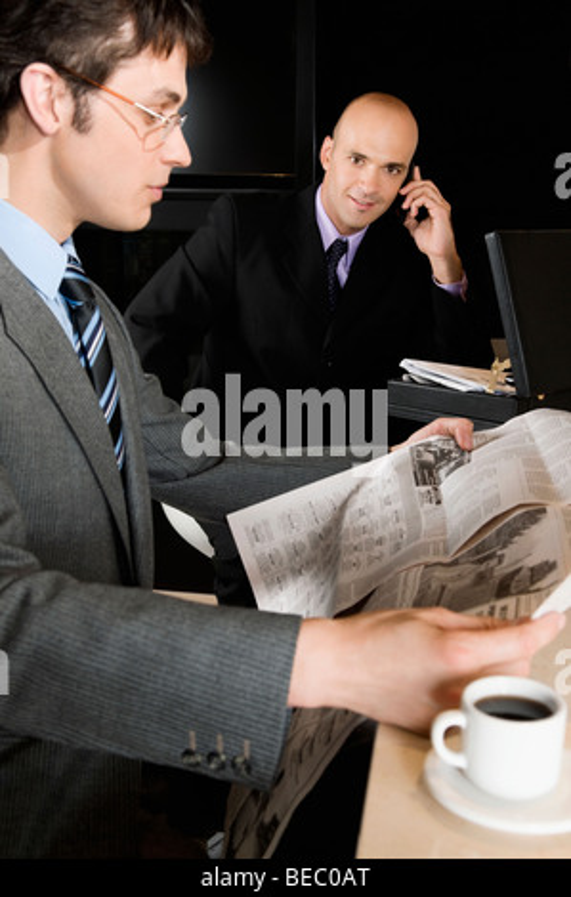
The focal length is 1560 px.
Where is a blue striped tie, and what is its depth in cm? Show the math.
Location: (92, 348)
Opposite edges: (67, 256), (121, 468)
Size in the image = √((121 - 67)² + (468 - 256)²) = 219 px
True size ≈ 21.4 cm
Depth = focal length · true size / size in the image = 1560 · 21.4 / 219 = 152.4 cm
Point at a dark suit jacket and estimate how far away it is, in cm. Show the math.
Location: (291, 310)
Opposite edges: (134, 302), (470, 310)
Size in the image = √((470 - 134)² + (310 - 302)²) = 336 px
True size ≈ 51.7 cm
Depth = focal length · true size / size in the image = 1560 · 51.7 / 336 = 240.0 cm
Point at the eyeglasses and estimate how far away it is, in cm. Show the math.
Location: (159, 119)
Opposite edges: (62, 65), (172, 130)
Size in the image = √((172 - 62)² + (130 - 65)²) = 128 px
True size ≈ 12.6 cm
Depth = focal length · true size / size in the image = 1560 · 12.6 / 128 = 153.6 cm
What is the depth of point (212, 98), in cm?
286.4
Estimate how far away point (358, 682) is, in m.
1.259
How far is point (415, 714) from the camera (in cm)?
126.6
